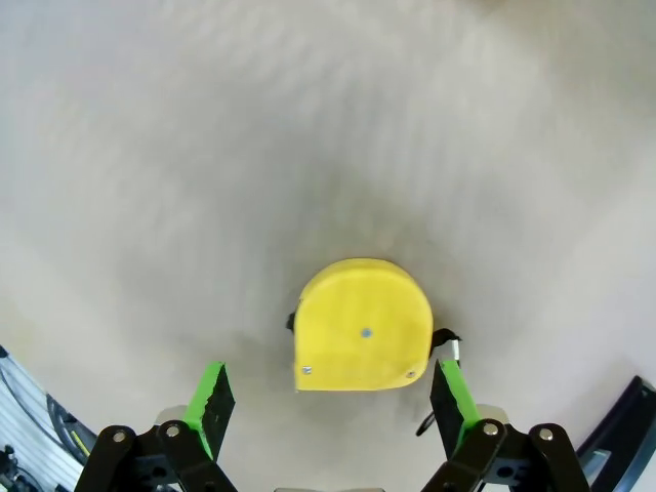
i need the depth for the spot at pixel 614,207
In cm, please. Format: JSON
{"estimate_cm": 15.4}
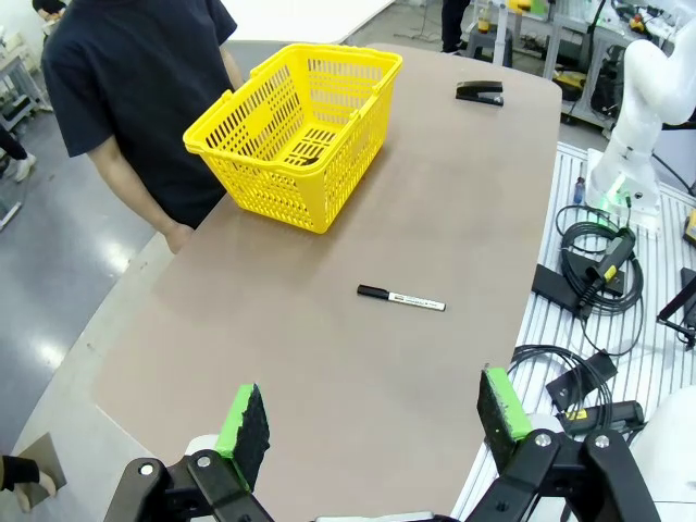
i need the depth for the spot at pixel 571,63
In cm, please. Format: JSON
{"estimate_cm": 219.4}
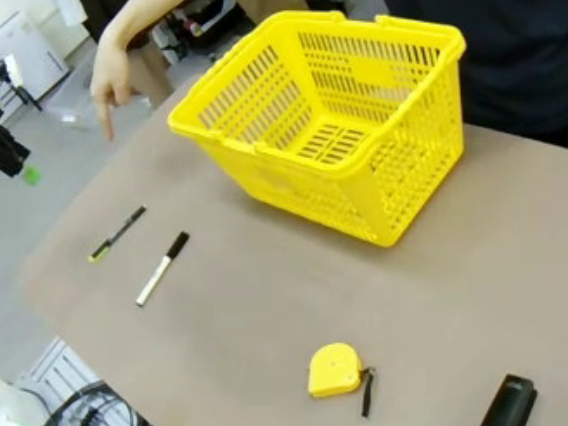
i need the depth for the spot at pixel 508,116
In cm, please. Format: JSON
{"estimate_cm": 98.5}
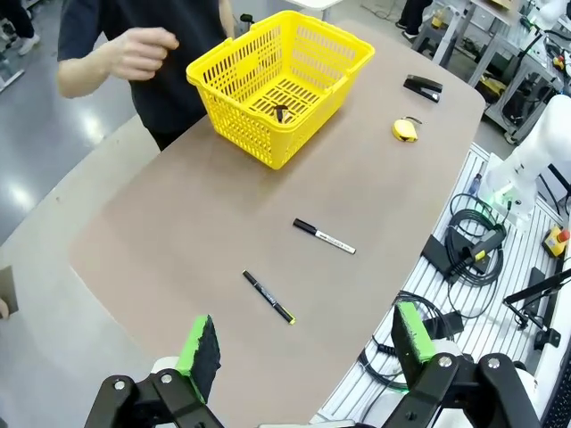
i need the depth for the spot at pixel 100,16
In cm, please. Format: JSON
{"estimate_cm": 53.2}
